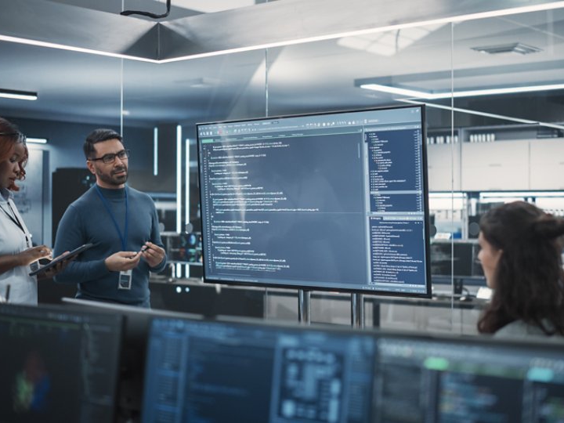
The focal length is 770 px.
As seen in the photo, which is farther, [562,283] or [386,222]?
[386,222]

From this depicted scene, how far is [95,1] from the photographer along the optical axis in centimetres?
477

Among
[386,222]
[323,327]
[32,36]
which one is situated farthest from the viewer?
[32,36]

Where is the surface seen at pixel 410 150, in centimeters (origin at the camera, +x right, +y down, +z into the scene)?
(45, -21, 271)

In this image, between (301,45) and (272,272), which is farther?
(301,45)

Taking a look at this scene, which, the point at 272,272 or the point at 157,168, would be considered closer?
the point at 272,272

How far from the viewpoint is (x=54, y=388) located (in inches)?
66.0

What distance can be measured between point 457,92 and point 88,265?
2088 mm

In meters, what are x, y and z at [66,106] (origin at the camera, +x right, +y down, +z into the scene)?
(-1.39, -0.67, 4.97)

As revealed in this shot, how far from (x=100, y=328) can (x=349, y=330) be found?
0.56 meters

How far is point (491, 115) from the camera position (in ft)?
13.5

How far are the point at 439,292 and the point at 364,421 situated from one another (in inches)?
113

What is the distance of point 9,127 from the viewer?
9.87ft

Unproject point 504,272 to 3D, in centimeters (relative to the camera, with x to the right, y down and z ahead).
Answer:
(56, 15, 195)

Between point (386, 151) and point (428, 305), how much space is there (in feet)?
5.46

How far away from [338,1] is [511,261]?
207 cm

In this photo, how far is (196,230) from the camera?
4.87m

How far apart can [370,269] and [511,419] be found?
5.52ft

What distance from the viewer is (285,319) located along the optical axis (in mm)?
4625

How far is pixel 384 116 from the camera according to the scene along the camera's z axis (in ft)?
9.07

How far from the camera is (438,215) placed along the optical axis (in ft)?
13.3

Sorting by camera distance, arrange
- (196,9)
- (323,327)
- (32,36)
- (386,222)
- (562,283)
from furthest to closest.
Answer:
(196,9), (32,36), (386,222), (562,283), (323,327)

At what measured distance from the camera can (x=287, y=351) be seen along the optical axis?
1396 mm
